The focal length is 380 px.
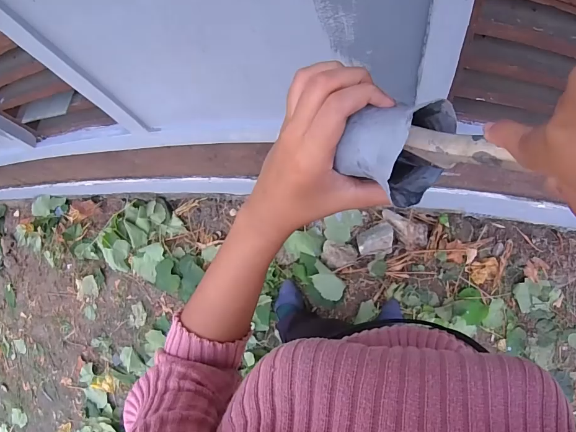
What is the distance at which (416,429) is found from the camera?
0.172 meters

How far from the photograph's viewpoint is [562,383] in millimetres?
1051

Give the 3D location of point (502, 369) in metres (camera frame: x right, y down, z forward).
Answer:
(0.138, 0.093, 0.202)

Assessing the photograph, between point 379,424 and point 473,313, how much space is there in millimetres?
1152

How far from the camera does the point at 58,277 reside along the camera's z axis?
1.499m

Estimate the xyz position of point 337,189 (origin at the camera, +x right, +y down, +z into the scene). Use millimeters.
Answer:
(33, -18, 255)

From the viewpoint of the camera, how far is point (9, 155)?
3.311ft

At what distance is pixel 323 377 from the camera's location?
21.5 cm

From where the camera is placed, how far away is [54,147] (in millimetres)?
934

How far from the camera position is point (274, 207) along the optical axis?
269 mm

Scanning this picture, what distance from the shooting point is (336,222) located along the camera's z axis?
4.163ft

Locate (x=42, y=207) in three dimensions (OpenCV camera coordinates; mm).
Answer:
(-1107, -85, 1473)

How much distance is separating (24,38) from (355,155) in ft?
1.878

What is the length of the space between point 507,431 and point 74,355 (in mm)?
1685

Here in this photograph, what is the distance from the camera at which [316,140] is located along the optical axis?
22.0 centimetres
